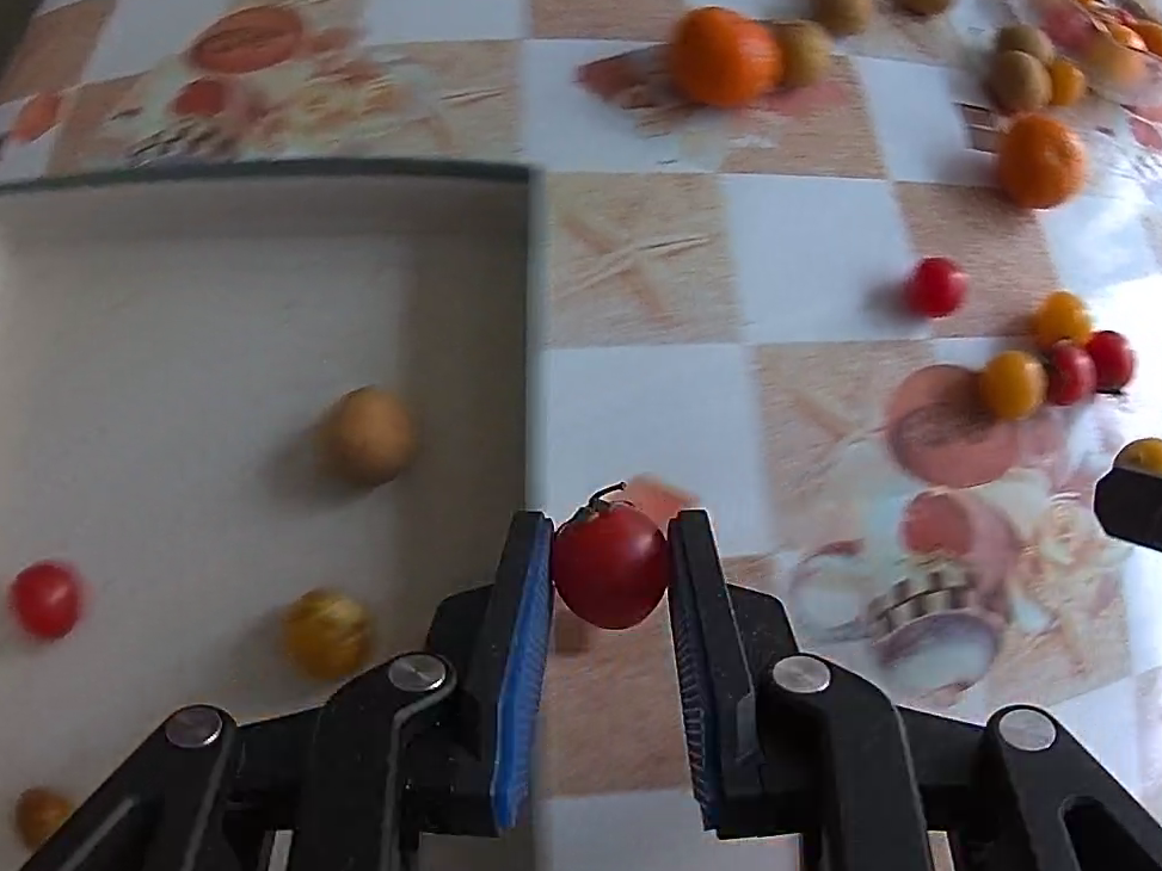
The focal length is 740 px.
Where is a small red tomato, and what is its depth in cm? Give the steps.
Position in the image: (607, 554)
Endpoints: (571, 519), (652, 610)
Span in the image = √((652 − 571)² + (610 − 519)²) = 122 px
Physical span ≈ 2.0 cm
Depth = focal length × physical span ÷ span in the image = 740 × 2.0 ÷ 122 = 12.1 cm
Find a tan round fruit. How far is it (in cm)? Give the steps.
Position in the image: (368, 436)
Endpoints: (346, 393), (389, 480)
Span in the image = √((389 − 346)² + (480 − 393)²) = 97 px
Physical span ≈ 2.4 cm
Depth = focal length × physical span ÷ span in the image = 740 × 2.4 ÷ 97 = 18.3 cm
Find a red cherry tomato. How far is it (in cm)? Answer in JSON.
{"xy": [939, 285], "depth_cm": 21.8}
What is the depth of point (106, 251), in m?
0.21
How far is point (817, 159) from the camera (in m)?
0.25
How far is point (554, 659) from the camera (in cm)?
18.1
